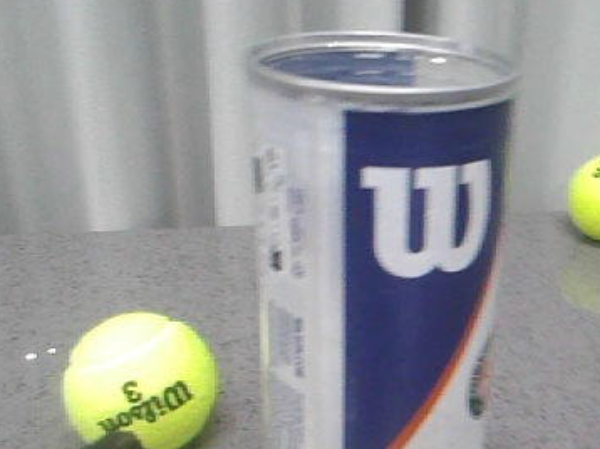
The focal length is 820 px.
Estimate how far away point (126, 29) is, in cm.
56.4
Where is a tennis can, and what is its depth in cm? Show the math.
Location: (384, 362)
Edge pixels: (260, 353), (485, 353)
Size in pixels = 485 - 260 = 225 px
Actual size: about 6.8 cm
Distance = focal length * actual size / size in pixels = 820 * 6.8 / 225 = 24.8 cm
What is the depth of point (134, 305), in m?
0.514
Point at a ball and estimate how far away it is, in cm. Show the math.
Location: (138, 384)
Edge pixels: (65, 366), (216, 398)
Size in pixels = sqrt((216 - 65)^2 + (398 - 366)^2) = 154 px
Actual size: about 6.6 cm
Distance = focal length * actual size / size in pixels = 820 * 6.6 / 154 = 35.1 cm
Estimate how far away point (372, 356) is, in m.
0.228
